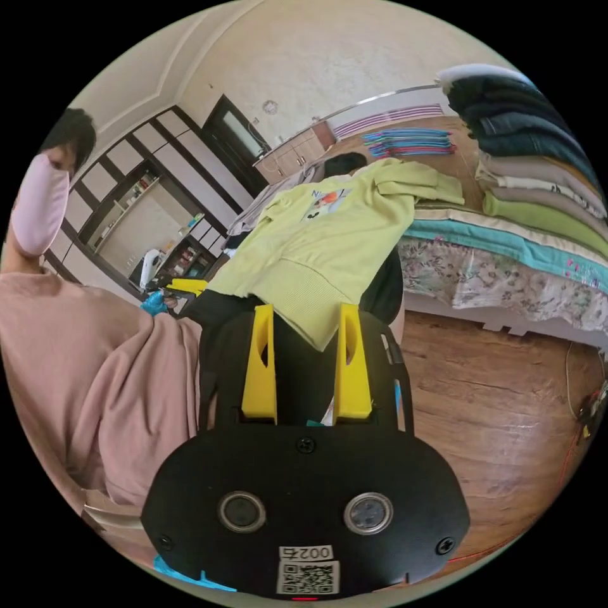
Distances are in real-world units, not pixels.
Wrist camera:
direct distance the spot at (168, 264)–the spot at (348, 189): 4.26m
direct distance the spot at (399, 311)–the spot at (425, 190): 0.34m
direct distance the spot at (356, 185)–the spot at (215, 246): 3.91m
farther from lens, the spot at (399, 311) or the spot at (168, 264): the spot at (168, 264)
depth offset the spot at (215, 246) relative to the spot at (425, 190): 3.25m
